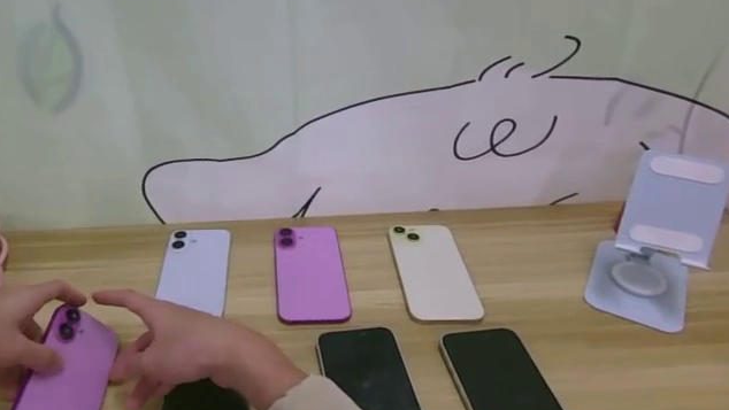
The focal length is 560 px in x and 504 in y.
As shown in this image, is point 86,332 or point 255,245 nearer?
point 86,332

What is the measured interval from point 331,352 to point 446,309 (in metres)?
0.125

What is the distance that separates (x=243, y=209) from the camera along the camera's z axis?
649 millimetres

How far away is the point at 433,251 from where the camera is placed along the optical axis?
2.093 feet

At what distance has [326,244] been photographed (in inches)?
24.76

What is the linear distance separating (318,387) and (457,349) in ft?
0.625

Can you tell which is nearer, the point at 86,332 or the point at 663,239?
the point at 86,332

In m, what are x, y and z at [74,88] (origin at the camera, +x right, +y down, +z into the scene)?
(-0.287, -0.128, 0.512)

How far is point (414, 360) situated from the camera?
0.515 m

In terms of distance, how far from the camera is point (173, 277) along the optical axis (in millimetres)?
567

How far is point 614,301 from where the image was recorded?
604 mm

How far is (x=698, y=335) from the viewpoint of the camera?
0.580 metres

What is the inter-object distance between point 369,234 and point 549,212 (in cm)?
22.3

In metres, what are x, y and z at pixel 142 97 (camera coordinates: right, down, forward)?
(-0.223, -0.120, 0.534)

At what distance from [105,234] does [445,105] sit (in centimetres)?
41.7

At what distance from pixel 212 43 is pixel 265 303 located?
11.30 inches

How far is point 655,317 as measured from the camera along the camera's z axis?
1.952 feet

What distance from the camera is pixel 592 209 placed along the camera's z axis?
73.5 cm

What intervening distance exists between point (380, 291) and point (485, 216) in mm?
193

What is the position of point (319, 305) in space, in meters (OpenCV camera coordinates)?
(-0.045, 0.108, 0.560)
